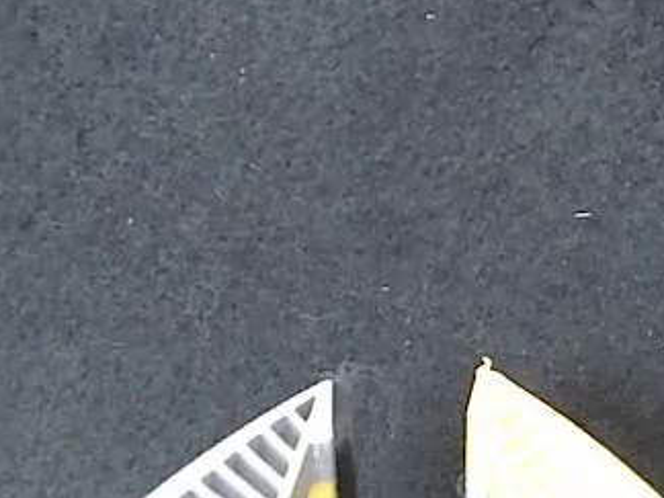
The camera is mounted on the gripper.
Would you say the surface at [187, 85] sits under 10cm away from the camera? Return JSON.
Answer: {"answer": false}
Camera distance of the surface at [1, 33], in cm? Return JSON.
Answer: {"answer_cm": 16.9}
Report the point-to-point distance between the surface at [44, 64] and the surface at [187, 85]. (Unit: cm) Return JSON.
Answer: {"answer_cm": 2.6}
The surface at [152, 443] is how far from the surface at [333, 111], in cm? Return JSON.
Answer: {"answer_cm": 6.2}
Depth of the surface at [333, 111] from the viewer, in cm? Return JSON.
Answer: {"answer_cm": 16.0}
